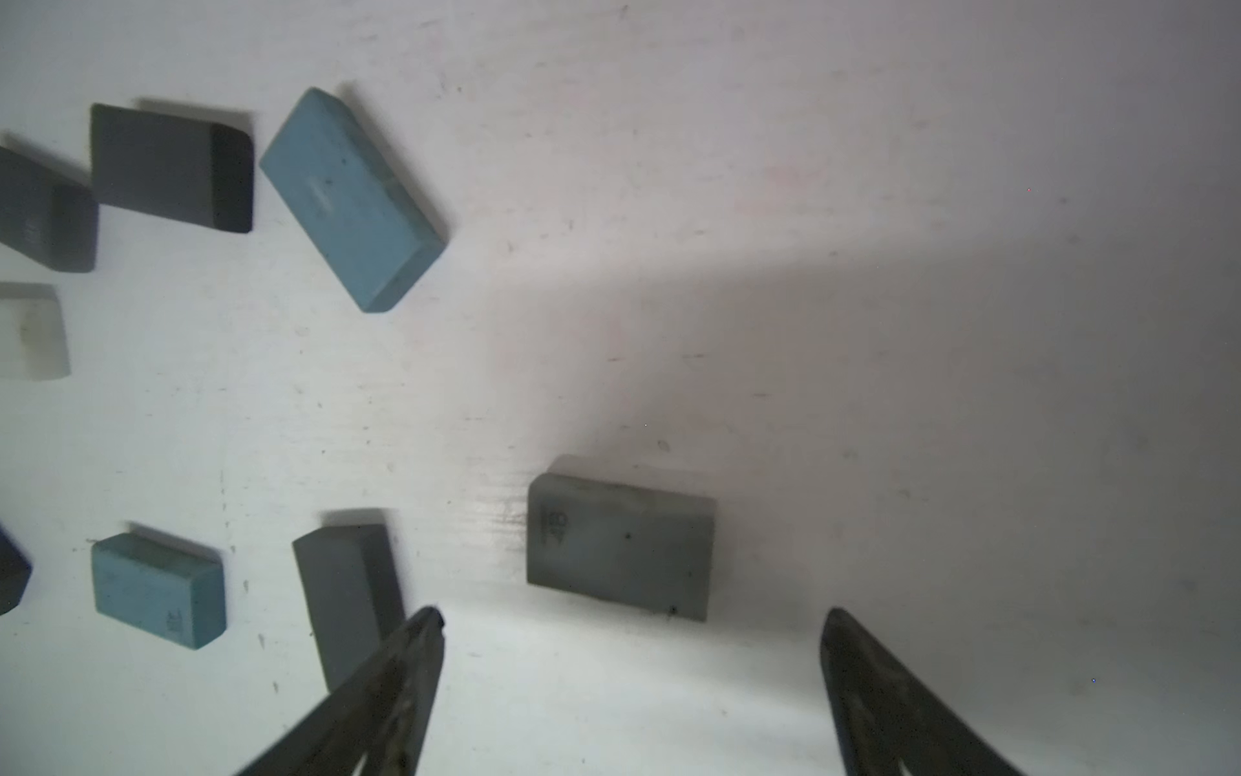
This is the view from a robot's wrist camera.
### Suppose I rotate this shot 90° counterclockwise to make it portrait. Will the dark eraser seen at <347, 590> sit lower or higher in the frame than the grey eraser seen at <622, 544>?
lower

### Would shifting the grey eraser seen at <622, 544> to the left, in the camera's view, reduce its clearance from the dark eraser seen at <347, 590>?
yes

